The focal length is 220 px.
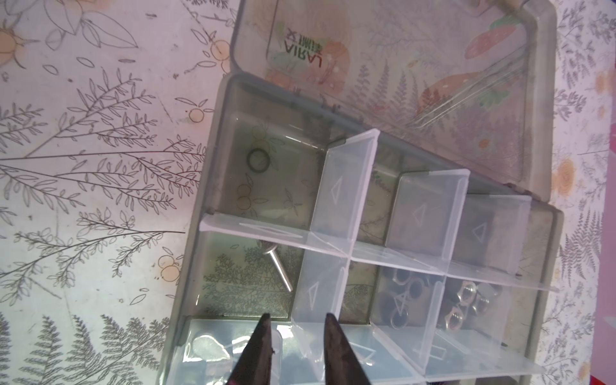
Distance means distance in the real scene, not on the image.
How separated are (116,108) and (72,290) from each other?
0.096m

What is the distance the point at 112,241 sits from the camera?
12.1 centimetres

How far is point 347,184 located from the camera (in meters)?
0.121

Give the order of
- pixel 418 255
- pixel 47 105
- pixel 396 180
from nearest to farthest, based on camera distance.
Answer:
1. pixel 47 105
2. pixel 418 255
3. pixel 396 180

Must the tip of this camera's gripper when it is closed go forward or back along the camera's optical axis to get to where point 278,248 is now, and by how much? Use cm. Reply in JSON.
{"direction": "forward", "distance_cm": 5.5}

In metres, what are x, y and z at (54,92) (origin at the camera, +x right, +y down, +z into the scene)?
(-0.124, -0.051, 0.108)

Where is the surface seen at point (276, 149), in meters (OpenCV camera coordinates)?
(-0.017, -0.031, 0.145)

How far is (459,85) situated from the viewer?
0.196 meters

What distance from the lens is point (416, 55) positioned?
0.179 m

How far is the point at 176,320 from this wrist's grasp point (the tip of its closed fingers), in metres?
0.087

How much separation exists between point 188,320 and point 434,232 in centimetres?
16.9

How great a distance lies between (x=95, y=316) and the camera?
0.397 feet

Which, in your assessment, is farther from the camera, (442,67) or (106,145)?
(442,67)

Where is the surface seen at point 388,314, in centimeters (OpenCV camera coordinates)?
(6.7, 8.3, 16.6)

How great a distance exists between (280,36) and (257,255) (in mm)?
137

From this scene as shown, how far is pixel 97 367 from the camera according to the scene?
4.85 inches

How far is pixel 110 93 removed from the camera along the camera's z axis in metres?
0.116

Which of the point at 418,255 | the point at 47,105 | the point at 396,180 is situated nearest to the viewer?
the point at 47,105

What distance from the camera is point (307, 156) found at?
15.3 cm

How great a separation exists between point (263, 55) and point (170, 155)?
83 mm

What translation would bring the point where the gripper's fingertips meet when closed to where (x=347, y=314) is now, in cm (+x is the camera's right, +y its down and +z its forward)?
(3.7, 3.6, 7.8)

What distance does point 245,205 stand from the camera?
14.1 cm

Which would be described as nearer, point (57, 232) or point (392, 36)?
point (57, 232)

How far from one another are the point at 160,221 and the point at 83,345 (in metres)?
0.076

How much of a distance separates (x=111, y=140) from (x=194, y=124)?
0.043 m

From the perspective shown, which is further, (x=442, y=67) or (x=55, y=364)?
(x=442, y=67)

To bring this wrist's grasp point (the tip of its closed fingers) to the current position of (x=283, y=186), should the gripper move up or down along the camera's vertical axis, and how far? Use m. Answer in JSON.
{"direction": "up", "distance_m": 0.058}
